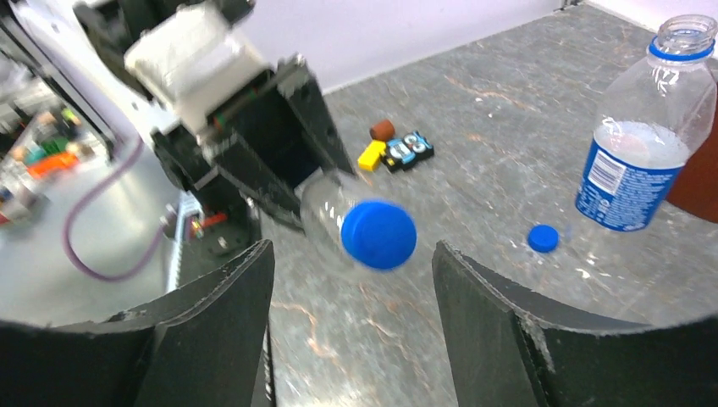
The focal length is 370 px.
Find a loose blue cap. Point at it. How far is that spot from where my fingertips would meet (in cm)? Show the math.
Where the fingertips would meet: at (353, 246), depth ~ 15.0 cm
Loose blue cap: at (544, 237), depth ~ 39.0 cm
Forward = object depth - fingertip depth = 39.0 - 15.0 = 24.0 cm
Right of the fingertips ~ 20.1 cm
Down from the fingertips ~ 1.9 cm
Distance = sqrt(forward**2 + right**2 + down**2) = sqrt(24.0**2 + 20.1**2 + 1.9**2) = 31.4 cm
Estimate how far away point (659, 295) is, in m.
0.336
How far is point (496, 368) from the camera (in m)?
0.082
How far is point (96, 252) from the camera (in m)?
0.556
